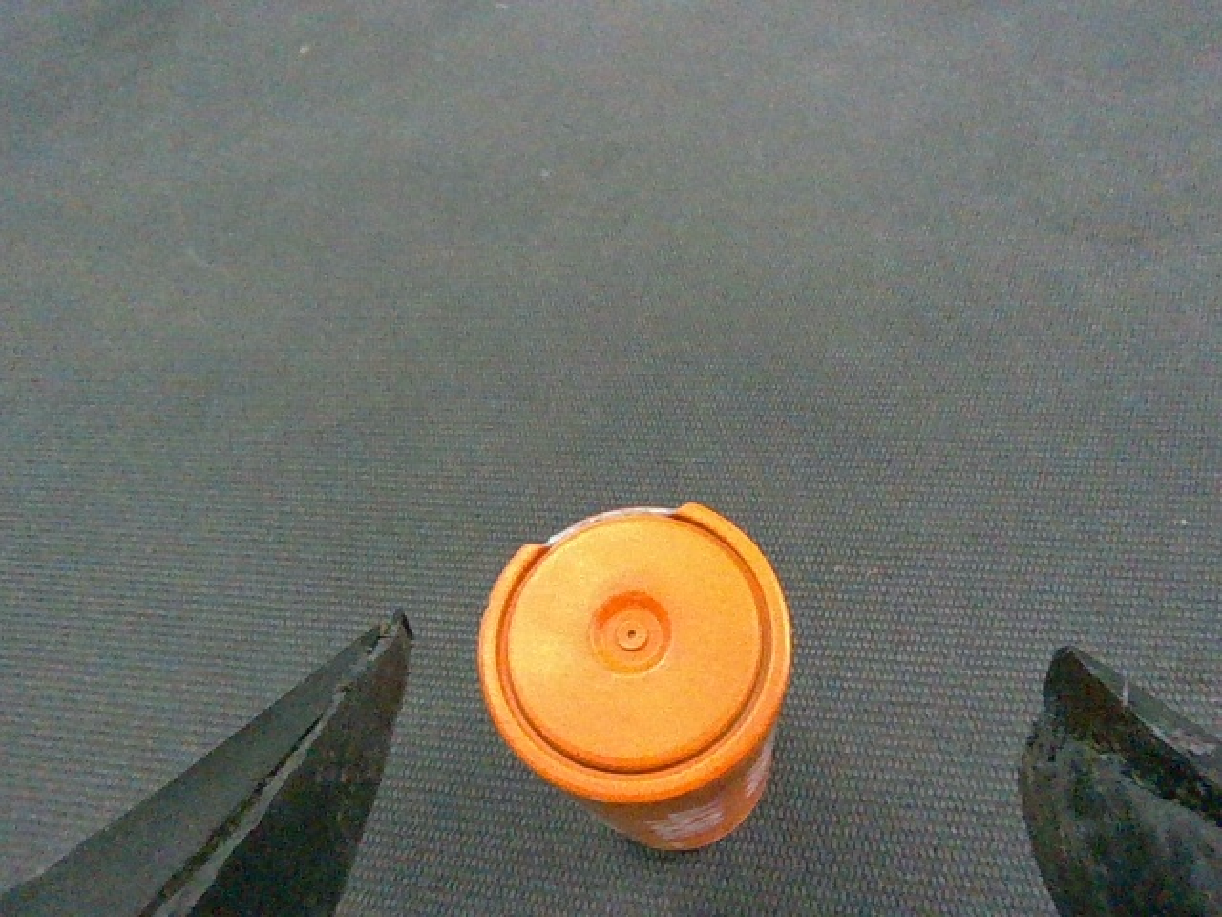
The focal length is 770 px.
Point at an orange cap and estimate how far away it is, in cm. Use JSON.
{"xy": [634, 635], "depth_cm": 11.3}
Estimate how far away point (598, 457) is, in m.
0.231
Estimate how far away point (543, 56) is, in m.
0.374
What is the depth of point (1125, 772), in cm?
8.0
